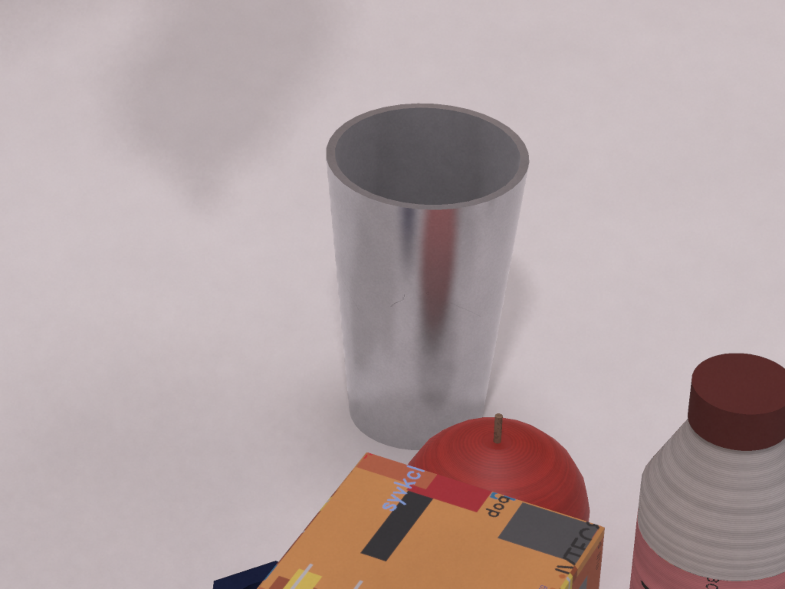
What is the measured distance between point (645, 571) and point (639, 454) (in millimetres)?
158

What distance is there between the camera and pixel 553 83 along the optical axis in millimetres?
1194

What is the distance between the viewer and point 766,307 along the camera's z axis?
1.058 meters

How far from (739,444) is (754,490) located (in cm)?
1.5

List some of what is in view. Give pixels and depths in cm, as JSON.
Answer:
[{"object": "cup", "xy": [422, 261], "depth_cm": 92.2}]

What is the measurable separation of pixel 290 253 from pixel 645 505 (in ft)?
0.977

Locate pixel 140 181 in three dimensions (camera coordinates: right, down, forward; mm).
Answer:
(-101, -46, 1118)

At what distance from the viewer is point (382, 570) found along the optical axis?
2.189 ft

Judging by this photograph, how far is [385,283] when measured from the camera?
0.932 meters

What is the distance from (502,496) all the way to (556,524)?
17 millimetres

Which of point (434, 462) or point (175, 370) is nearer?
point (434, 462)

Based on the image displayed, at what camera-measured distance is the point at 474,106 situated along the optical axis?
3.856 ft

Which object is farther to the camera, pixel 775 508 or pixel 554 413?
pixel 554 413

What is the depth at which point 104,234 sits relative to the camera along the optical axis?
108.5cm

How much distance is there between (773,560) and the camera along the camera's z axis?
2.637 feet

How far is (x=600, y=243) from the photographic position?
3.579 feet

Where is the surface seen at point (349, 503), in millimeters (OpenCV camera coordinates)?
(-11, 52, 688)

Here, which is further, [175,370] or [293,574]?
[175,370]
